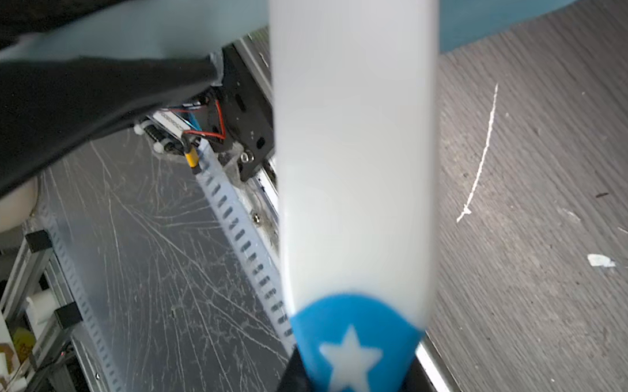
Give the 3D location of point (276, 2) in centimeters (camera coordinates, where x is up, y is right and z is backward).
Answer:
(3.7, -0.7, -7.6)

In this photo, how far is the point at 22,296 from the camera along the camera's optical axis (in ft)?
2.429

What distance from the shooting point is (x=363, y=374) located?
83 mm

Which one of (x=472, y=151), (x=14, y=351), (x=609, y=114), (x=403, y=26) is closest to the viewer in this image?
(x=403, y=26)

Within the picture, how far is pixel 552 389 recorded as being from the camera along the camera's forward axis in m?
0.214

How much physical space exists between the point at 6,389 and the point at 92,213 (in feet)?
1.571

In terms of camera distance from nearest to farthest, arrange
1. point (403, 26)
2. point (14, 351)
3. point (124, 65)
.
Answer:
1. point (403, 26)
2. point (124, 65)
3. point (14, 351)

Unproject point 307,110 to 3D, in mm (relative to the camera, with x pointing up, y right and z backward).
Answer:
(17, -1, -79)

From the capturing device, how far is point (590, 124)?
168 millimetres

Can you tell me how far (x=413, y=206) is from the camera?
7.7 centimetres

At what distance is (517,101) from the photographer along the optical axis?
18.7 centimetres

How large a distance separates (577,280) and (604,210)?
0.038 metres

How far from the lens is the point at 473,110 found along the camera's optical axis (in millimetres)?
202

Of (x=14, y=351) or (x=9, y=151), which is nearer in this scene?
(x=9, y=151)

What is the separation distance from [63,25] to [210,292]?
12.47 inches

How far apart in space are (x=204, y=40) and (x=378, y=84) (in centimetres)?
6.3

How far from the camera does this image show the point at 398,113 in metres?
0.074

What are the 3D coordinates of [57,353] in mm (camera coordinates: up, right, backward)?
(-228, -403, -712)

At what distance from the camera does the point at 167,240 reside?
43.1 cm

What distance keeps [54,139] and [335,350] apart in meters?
0.067

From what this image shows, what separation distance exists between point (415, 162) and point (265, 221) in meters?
0.256

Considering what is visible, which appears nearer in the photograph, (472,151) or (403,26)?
(403,26)

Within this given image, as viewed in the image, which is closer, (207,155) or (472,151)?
(472,151)
